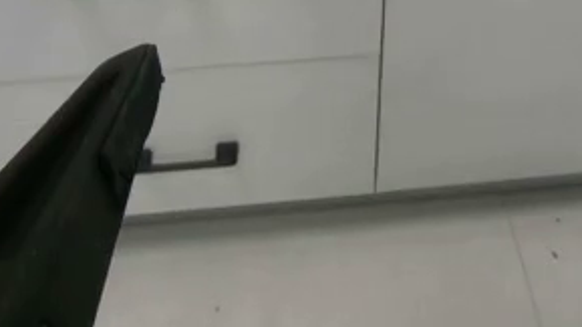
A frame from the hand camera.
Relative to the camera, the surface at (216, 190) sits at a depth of 26.8 in.
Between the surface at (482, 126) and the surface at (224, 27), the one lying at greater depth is the surface at (482, 126).
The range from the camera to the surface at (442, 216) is 31.2 in.
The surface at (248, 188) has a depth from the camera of 26.8 in.
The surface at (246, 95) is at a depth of 22.6 in.
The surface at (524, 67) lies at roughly 22.1 in from the camera.
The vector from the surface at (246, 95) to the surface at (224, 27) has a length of 3.1 in.
